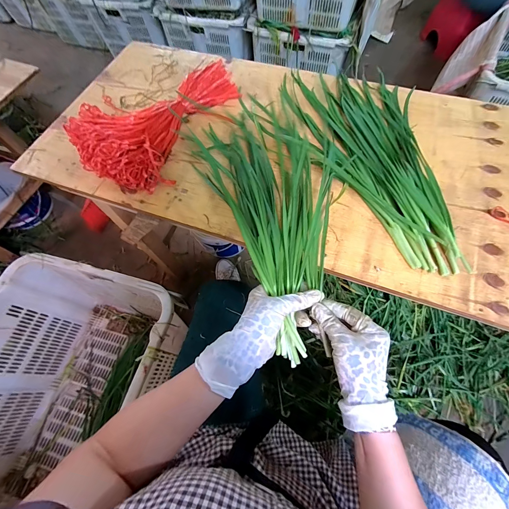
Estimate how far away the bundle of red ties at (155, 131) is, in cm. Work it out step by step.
Edges: (72, 145), (239, 92)
Actual span ≈ 33.7 cm
Span in the image = √((239 - 72)² + (145 - 92)²) = 175 px
Focal length ≈ 260 px
Distance = focal length × actual span / span in the image = 260 × 33.7 / 175 = 50.1 cm
